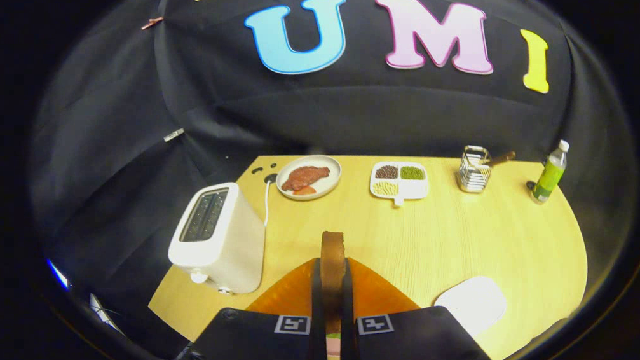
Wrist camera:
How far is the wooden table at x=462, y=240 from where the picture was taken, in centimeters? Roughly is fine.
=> Estimated at 35 cm.
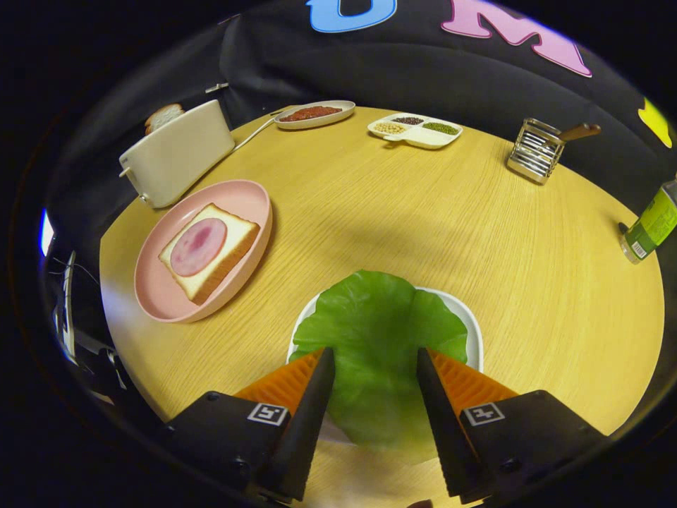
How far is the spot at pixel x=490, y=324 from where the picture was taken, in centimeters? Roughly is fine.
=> Estimated at 15 cm.
